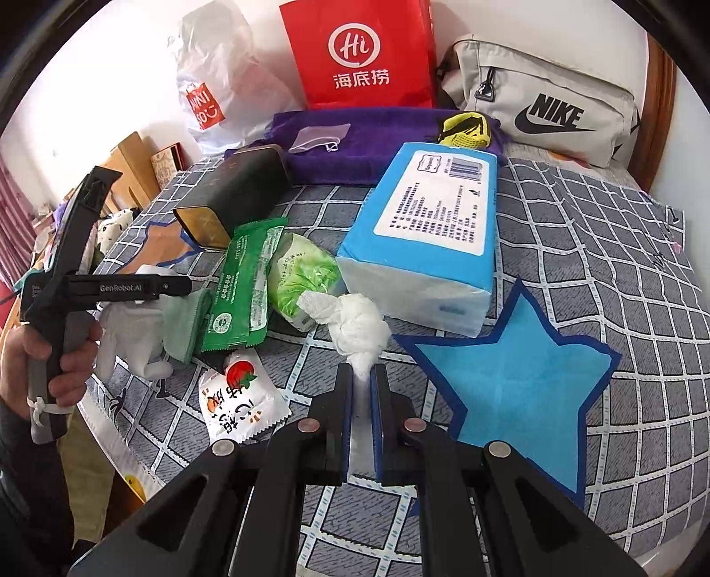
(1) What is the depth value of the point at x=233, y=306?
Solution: The depth is 0.180 meters.
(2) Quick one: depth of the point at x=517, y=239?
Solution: Roughly 0.209 meters from the viewpoint.
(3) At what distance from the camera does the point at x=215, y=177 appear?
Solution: I'd say 0.242 meters.
